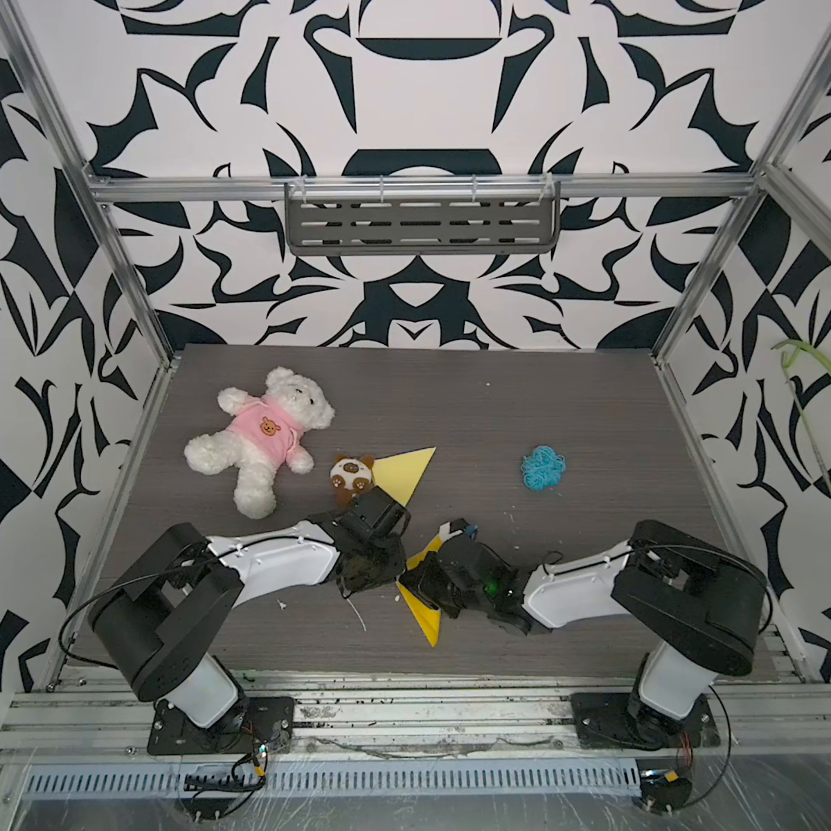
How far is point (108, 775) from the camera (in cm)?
71.3
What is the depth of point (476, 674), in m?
0.80
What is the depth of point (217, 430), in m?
0.96
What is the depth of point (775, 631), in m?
0.87
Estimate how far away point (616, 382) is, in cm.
119.7
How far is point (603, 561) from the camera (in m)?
0.55
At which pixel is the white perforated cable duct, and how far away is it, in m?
(37, 781), 0.711 m
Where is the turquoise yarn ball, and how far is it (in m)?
(542, 469), 0.999 m
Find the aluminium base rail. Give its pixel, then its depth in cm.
(339, 720), 76.3 cm
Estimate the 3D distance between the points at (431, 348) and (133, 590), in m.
0.89
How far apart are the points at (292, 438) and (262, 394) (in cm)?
11.5
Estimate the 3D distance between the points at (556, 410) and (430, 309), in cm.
35.4
